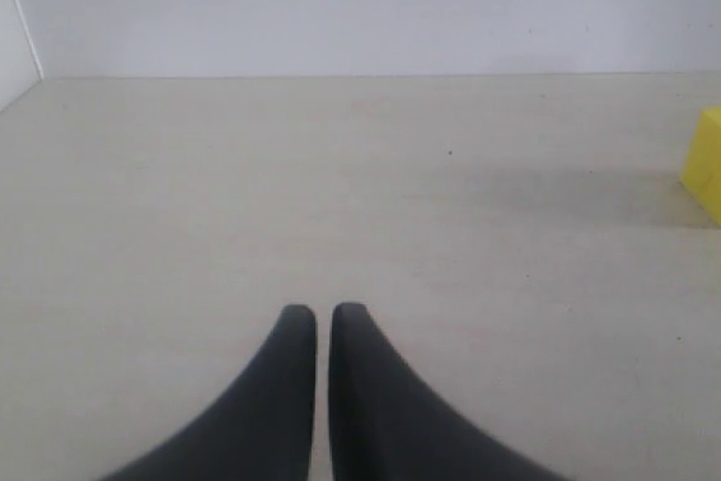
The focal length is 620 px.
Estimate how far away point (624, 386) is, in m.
0.319
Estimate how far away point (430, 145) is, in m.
0.544
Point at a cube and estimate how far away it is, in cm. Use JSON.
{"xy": [712, 163], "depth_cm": 42.6}
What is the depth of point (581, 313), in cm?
36.3
